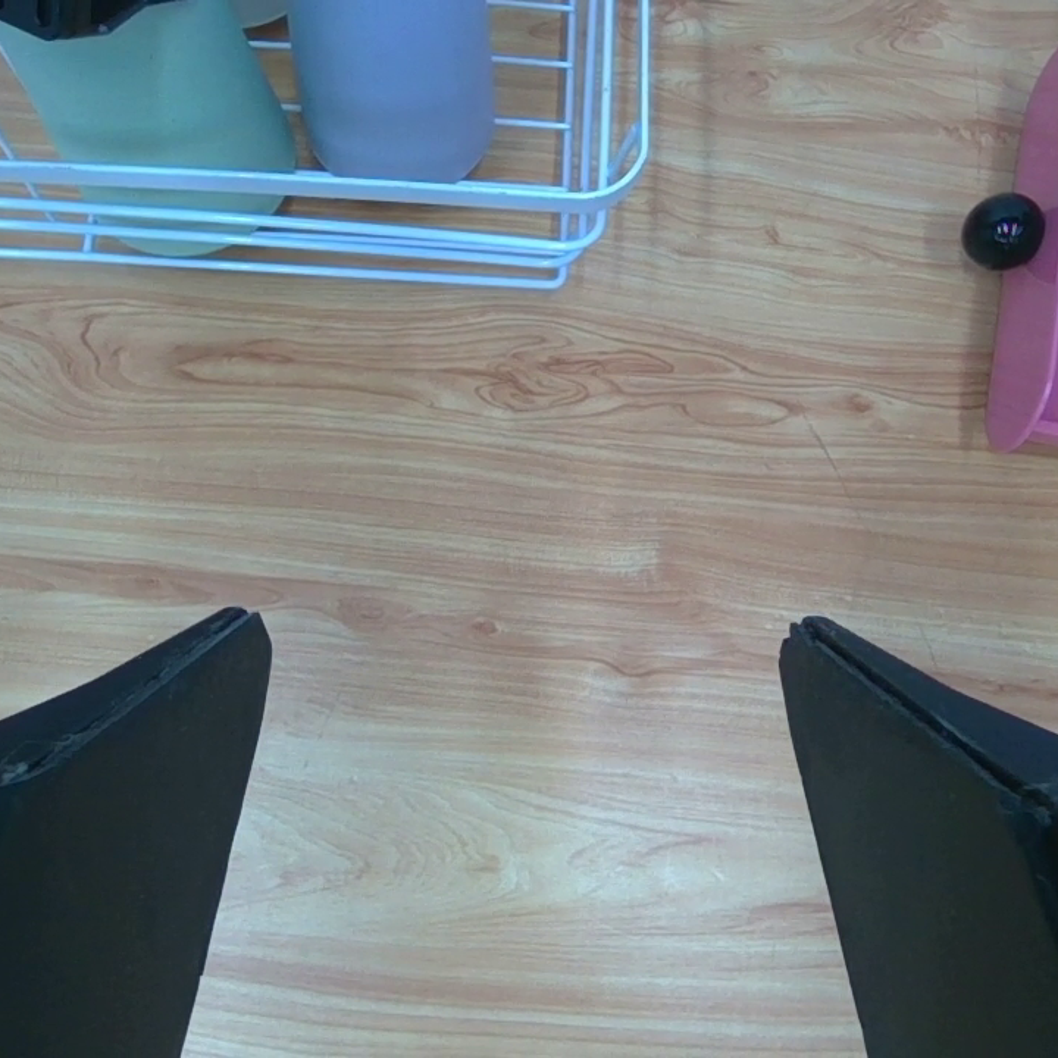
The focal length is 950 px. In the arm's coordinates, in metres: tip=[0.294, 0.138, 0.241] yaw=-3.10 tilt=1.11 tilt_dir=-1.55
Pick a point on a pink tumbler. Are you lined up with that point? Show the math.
Pink tumbler: at (396, 78)
Going straight down, the gripper lands at: (511, 701)
Offset right in the image ≈ -0.039 m
Offset up in the image ≈ 0.205 m
Image right, in the arm's axes = (cos(yaw), sin(yaw)) = (cos(-3.10), sin(-3.10)) = (-0.999, -0.042)
Image up, in the arm's axes = (-sin(yaw), cos(yaw)) = (0.042, -0.999)
Move = offset right · image right + offset up · image up = -0.039 · (-0.999, -0.042) + 0.205 · (0.042, -0.999) = (0.048, -0.203) m
Target = tip + move = (0.294, 0.138) + (0.048, -0.203) = (0.342, -0.065) m
Length of the move = √(0.048² + (-0.203)²) = 0.209 m
Lined up (within 0.02 m)? 0.209 ≥ 0.02, so no
